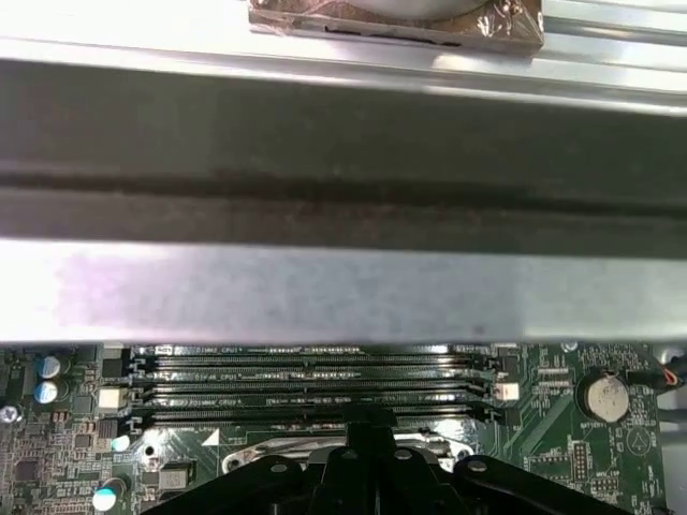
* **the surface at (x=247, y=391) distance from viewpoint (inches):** 6.7
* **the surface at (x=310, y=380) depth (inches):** 6.9
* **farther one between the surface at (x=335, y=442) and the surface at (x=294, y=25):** surface at (x=294, y=25)
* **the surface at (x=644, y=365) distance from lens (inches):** 7.8
